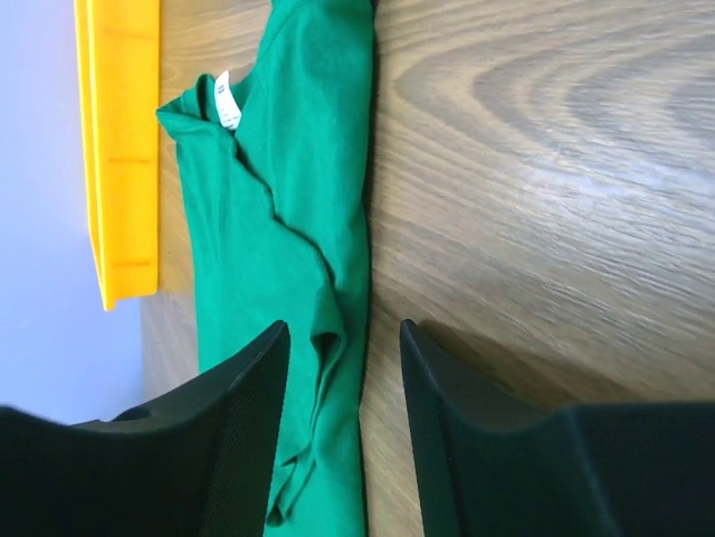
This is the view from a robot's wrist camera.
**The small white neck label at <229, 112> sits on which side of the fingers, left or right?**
left

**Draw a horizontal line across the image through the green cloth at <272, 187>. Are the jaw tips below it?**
yes

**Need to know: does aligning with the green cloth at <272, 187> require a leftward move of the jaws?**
yes

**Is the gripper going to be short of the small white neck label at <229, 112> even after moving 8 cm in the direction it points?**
yes

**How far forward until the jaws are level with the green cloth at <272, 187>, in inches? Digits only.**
3.6

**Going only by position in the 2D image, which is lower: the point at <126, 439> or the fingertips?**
the point at <126, 439>

